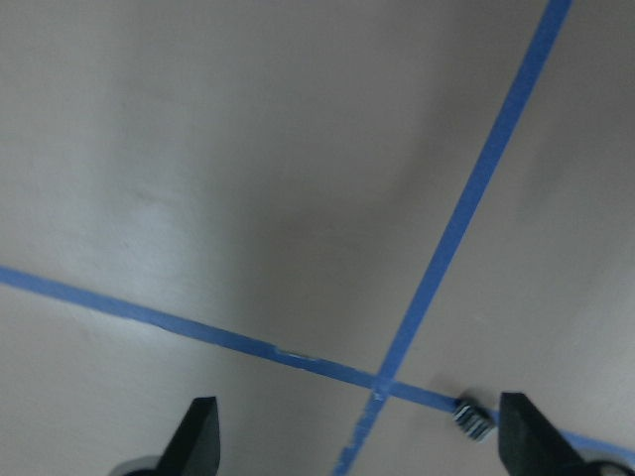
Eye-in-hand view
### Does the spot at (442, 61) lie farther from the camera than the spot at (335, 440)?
no

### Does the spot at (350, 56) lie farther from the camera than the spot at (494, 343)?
no

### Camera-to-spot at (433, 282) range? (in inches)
9.4 in

